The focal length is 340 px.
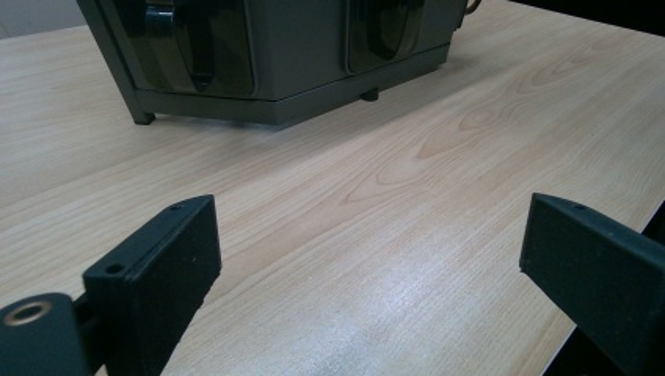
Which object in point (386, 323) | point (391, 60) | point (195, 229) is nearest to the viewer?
point (195, 229)

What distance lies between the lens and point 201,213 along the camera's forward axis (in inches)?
3.33

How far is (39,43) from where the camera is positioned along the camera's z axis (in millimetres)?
386

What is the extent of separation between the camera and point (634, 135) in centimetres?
26.4

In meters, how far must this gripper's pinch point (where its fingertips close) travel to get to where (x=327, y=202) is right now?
0.094

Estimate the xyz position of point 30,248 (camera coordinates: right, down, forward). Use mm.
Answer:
(-156, 31, 174)

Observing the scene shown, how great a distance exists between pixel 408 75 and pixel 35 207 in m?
0.300

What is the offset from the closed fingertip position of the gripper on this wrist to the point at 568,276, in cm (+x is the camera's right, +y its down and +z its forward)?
(4.6, 1.3, -3.4)

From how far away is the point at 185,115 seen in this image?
0.250 meters

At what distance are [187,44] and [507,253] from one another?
21.2 cm

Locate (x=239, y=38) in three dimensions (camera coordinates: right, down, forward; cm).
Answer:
(-5.6, -8.9, 20.1)

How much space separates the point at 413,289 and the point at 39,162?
25.2 centimetres

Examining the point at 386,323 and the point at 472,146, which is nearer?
the point at 386,323

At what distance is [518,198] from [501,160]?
38 mm

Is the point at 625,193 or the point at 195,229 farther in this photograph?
the point at 625,193

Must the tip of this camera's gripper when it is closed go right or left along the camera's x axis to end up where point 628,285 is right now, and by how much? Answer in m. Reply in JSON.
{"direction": "right", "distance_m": 0.047}

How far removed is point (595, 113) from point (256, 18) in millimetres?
286

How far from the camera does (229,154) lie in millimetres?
240

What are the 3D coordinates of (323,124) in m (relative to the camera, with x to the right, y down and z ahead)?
(-0.007, -0.051, 0.270)

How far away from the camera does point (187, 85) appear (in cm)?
20.5

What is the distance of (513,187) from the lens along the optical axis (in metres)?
0.219

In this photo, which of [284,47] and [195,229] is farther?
[284,47]

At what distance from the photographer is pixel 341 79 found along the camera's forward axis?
262mm

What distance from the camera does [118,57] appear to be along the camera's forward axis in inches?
8.68

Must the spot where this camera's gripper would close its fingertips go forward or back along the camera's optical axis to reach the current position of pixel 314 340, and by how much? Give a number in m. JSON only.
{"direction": "forward", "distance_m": 0.031}

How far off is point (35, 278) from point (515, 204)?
0.260 meters

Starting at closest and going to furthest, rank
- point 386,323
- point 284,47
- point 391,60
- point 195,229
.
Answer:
1. point 195,229
2. point 386,323
3. point 284,47
4. point 391,60
